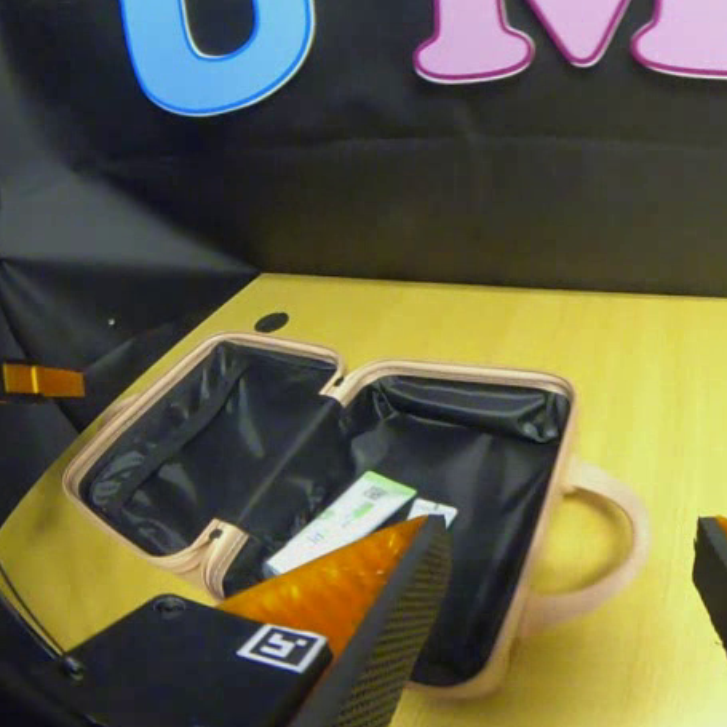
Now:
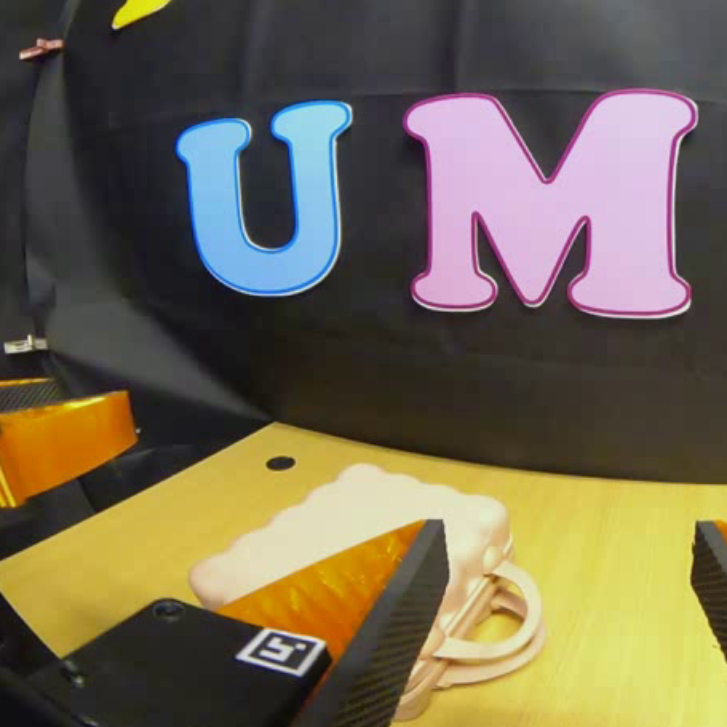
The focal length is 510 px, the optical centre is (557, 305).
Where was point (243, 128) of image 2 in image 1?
out of view
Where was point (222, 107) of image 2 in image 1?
out of view
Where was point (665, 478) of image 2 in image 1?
out of view
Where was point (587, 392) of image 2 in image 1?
[658, 186]
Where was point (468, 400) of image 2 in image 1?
[503, 207]
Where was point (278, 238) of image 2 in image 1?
[235, 40]
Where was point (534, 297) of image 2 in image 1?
[586, 55]
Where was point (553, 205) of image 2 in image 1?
out of view
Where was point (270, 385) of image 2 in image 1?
[251, 229]
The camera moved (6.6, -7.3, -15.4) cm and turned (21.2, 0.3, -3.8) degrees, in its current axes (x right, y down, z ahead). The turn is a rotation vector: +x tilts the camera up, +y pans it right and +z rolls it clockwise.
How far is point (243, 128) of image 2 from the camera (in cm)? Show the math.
Match in image 1: out of view, so can't triangulate
Depth ~ 58.1 cm
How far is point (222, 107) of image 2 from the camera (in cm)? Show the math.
Match in image 1: out of view, so can't triangulate
Depth ~ 57.3 cm
